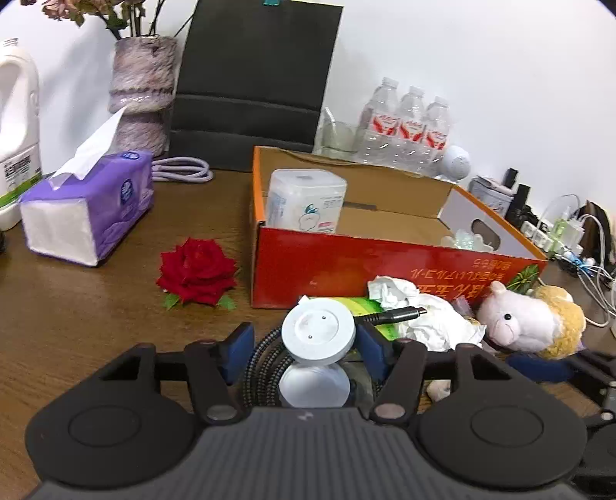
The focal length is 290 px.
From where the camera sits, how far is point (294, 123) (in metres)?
0.450

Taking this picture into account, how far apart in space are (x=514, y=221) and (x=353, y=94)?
1.697 ft

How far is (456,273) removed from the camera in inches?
8.87

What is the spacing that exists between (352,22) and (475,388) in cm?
63.8

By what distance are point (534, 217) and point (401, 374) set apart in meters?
0.829

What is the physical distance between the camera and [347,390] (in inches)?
5.59

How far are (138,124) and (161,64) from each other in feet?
0.389

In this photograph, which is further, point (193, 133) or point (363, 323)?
point (193, 133)

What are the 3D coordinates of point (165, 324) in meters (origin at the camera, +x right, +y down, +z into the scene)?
(-0.099, 0.046, 0.180)

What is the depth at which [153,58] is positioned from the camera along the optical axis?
0.351 m

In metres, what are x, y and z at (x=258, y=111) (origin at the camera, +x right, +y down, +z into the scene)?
(-0.081, -0.244, 0.430)

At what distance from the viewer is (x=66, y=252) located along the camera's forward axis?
191mm

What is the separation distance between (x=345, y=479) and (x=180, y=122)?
51.1 centimetres

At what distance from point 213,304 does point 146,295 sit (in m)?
0.056

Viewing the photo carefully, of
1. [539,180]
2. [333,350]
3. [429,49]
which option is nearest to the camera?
[333,350]

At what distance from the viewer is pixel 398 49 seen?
18.51 inches

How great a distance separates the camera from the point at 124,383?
0.203 feet

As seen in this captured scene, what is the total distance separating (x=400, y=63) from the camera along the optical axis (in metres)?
0.489

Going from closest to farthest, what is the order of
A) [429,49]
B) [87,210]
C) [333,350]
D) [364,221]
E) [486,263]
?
[333,350] < [87,210] < [486,263] < [364,221] < [429,49]

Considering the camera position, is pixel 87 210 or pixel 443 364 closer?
pixel 443 364

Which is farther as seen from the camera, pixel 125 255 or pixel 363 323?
pixel 125 255

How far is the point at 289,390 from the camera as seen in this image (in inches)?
5.47

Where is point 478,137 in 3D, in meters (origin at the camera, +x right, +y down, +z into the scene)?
(0.435, -0.304, 0.589)
